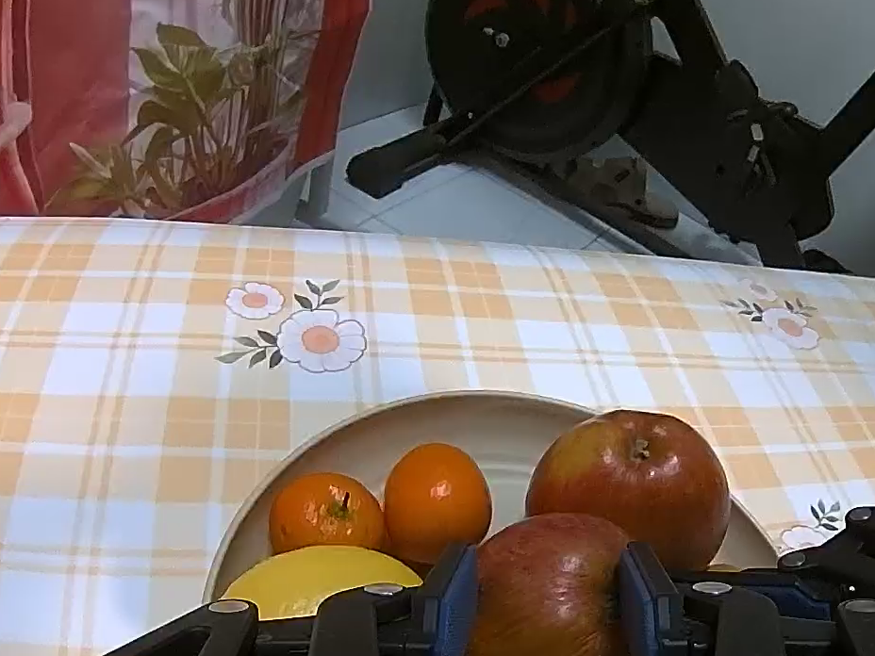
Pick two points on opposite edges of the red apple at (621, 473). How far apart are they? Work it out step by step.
Actual span ≈ 6.3 cm
Opposite edges: (550, 446), (728, 515)
Span in pixels = √((728 − 550)² + (515 − 446)²) = 191 px
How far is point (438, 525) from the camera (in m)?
0.208
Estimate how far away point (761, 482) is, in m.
0.306
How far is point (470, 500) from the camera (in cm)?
21.4
